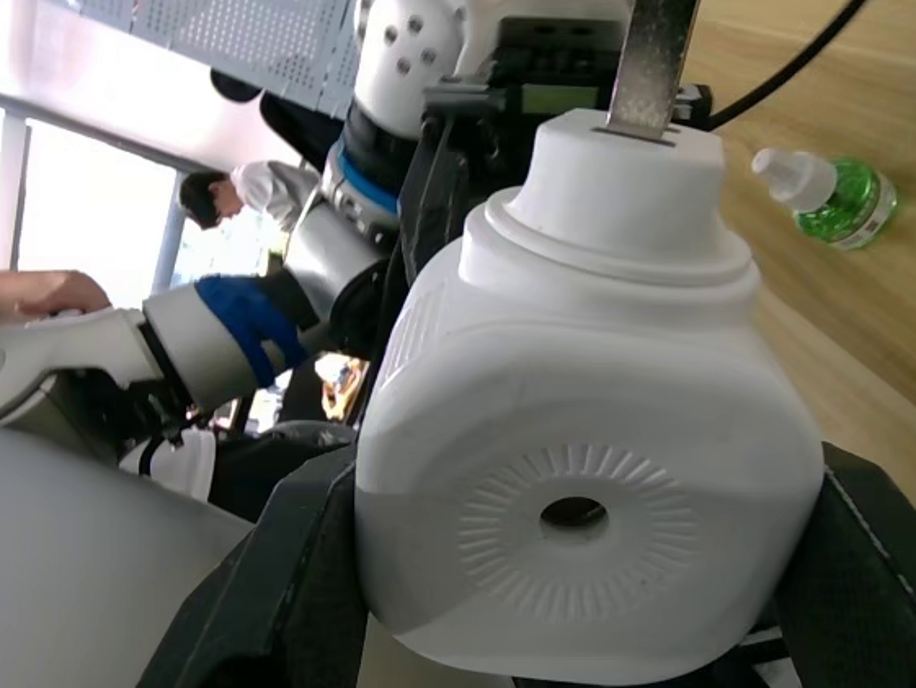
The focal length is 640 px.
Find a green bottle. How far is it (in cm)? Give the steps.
Location: (843, 203)
Opposite edges: (803, 232), (835, 161)
Apparent size = √((835 - 803)² + (232 - 161)²) = 78 px
True size ≈ 4.1 cm
Distance = focal length · true size / apparent size = 640 · 4.1 / 78 = 33.6 cm
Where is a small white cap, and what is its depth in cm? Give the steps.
Location: (799, 178)
Opposite edges: (756, 154), (829, 197)
Apparent size = √((829 - 756)² + (197 - 154)²) = 85 px
True size ≈ 4.6 cm
Distance = focal length · true size / apparent size = 640 · 4.6 / 85 = 34.6 cm
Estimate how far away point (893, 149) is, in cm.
34.7
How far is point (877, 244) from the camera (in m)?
0.348
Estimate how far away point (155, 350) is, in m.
0.294
